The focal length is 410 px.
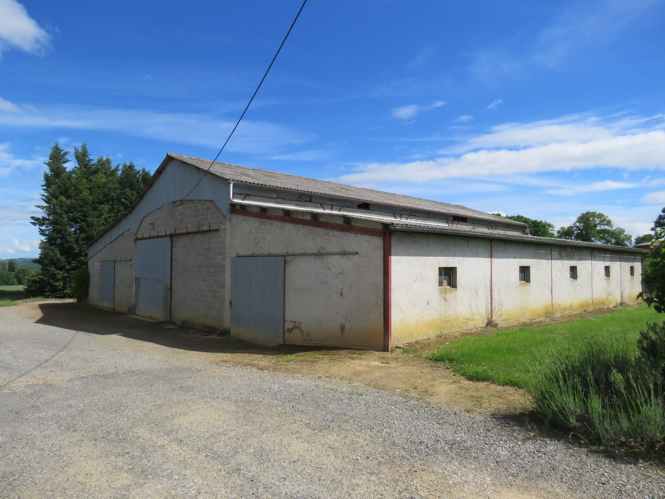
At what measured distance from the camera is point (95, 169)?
44.7m

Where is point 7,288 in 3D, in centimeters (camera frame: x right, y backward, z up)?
(-3526, -4500, -427)

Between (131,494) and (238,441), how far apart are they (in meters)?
1.23

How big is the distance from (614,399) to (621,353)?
3.50ft

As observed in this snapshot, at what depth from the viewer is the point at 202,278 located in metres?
13.9

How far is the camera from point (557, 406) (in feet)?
15.2

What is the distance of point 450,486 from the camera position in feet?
11.6

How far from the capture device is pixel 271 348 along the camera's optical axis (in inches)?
419

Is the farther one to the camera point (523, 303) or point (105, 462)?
point (523, 303)

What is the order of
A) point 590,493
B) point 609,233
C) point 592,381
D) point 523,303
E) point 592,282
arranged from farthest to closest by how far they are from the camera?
point 609,233 > point 592,282 > point 523,303 > point 592,381 > point 590,493

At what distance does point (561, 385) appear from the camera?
4.59m

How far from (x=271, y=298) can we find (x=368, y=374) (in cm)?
439

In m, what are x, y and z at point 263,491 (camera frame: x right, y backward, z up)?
(-0.58, -3.47, -2.03)

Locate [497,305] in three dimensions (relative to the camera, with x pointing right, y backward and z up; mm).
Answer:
(5018, -12625, -1704)

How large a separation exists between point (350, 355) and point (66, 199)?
37008 millimetres

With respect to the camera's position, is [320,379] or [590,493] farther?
[320,379]

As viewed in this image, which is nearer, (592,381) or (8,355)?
(592,381)

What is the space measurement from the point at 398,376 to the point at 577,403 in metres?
3.25

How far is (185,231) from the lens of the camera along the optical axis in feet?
48.3

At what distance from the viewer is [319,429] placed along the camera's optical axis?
4.85 m

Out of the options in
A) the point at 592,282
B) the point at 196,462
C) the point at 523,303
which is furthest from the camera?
the point at 592,282

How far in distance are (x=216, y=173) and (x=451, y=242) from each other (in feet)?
25.6

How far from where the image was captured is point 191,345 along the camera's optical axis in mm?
11289
